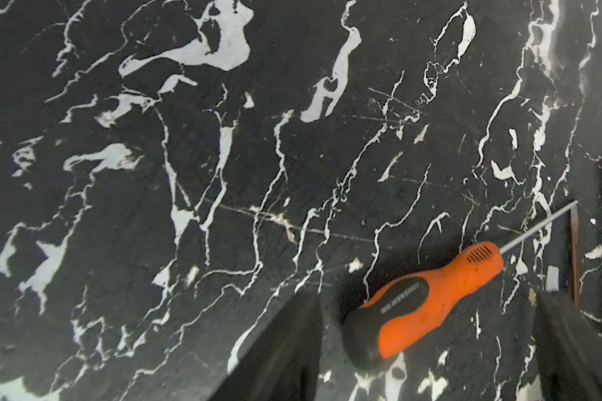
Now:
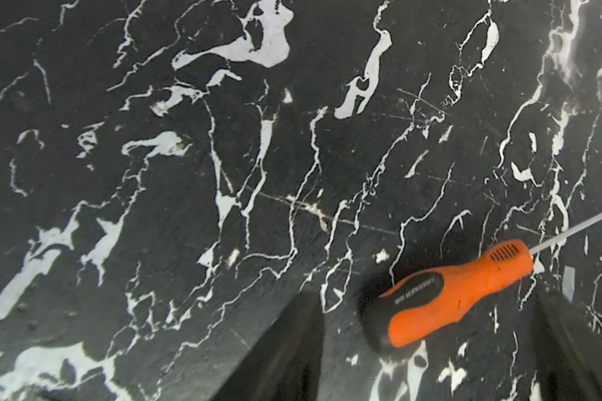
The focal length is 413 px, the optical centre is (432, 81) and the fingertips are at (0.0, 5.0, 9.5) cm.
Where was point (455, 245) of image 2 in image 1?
[433, 250]
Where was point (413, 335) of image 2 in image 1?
[402, 343]
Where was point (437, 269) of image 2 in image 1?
[419, 274]
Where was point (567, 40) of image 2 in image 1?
[547, 32]
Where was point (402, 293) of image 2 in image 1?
[387, 301]
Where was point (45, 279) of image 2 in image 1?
out of view
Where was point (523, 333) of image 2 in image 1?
[507, 337]
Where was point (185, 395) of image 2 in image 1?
out of view
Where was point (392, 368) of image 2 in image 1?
[368, 382]
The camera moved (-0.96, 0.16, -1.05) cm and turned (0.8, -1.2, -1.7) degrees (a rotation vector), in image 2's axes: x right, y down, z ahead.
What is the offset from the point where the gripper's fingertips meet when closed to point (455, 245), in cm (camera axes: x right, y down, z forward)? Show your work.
In image 1: (433, 250)
Lens distortion: small
With the camera's turn undone = (433, 250) rotated by (-0.8, 1.2, 1.7) degrees = (437, 257)
Parallax in x = 437 - 455 = -18 px
Pixels from centre = 437 - 432 = 5 px
Depth = (focal length × move right - pixels from centre × move ahead) / parallax = (413 × (-0.96) - 5 × (-1.05)) / (-18) = (-396.48 - (-5.25)) / (-18) = -391.23 / (-18) = 21.7 cm
Right of the camera ≈ 1.2 cm
Down from the camera ≈ 8.1 cm
Offset = (right, down, depth) - fingertips = (1.2, 8.1, 21.7) - (0.0, 5.0, 9.5) = (1.2, 3.1, 12.2) cm
Would the fingertips close on that exact spot? no
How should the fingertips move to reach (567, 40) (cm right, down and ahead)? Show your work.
In image 1: (547, 32)
Lens distortion: small
With the camera's turn undone = (547, 32) rotated by (-0.8, 1.2, 1.7) degrees = (558, 41)
Parallax in x = 558 - 567 = -9 px, too small to triangulate
Estimated depth ≈ 28.9 cm
Right of the camera ≈ 9.4 cm
Down from the camera ≈ -2.7 cm
Offset = (right, down, depth) - fingertips = (9.4, -2.7, 28.9) - (0.0, 5.0, 9.5) = (9.4, -7.7, 19.4) cm
Would the fingertips close on that exact spot? no
